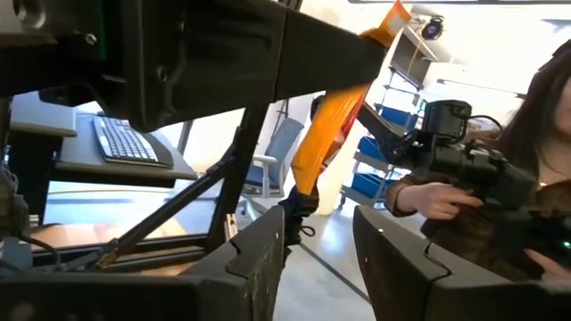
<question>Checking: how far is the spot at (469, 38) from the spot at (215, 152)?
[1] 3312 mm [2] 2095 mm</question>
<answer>1</answer>
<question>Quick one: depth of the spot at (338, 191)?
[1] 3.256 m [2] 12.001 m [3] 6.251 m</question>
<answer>1</answer>
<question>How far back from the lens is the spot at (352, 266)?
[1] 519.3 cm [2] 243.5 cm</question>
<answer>2</answer>
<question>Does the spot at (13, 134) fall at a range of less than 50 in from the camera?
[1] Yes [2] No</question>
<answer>1</answer>
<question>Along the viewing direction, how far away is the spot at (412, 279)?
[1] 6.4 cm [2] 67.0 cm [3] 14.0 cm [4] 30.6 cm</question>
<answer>1</answer>
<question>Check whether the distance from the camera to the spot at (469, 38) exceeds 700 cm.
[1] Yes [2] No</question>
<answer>2</answer>
